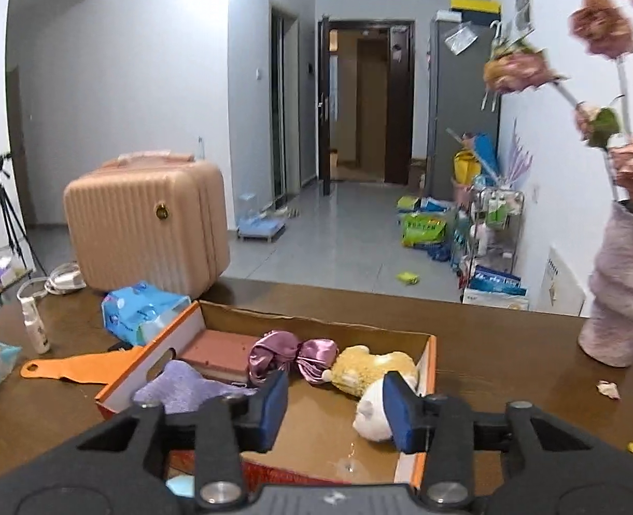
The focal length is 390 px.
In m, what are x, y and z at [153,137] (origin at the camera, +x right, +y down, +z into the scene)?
(-1.334, -0.993, 2.865)

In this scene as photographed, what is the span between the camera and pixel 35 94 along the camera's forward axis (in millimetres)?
2996

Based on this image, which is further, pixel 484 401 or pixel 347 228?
pixel 347 228

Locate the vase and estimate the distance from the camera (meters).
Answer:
(628, 288), 0.394 meters

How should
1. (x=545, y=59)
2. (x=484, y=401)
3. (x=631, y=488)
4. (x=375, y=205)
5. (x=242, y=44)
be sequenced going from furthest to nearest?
(x=375, y=205), (x=242, y=44), (x=484, y=401), (x=545, y=59), (x=631, y=488)

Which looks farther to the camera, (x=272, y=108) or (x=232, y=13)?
(x=272, y=108)

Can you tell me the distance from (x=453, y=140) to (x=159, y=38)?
8.014 feet

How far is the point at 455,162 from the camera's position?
2.56m

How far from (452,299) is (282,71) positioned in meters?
2.83

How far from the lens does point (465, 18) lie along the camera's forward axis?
2361mm

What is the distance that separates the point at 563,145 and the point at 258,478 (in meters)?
1.54

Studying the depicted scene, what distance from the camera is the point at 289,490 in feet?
0.18

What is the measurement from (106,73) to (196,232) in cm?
312.9

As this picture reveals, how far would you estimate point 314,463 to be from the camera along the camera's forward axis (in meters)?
0.35

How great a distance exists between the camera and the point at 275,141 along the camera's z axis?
364.7cm

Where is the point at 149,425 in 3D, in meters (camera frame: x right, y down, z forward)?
(-0.039, 0.038, 0.077)

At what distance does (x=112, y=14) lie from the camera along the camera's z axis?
99.02 inches

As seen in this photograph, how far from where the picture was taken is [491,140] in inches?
102.01

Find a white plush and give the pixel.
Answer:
(374,415)
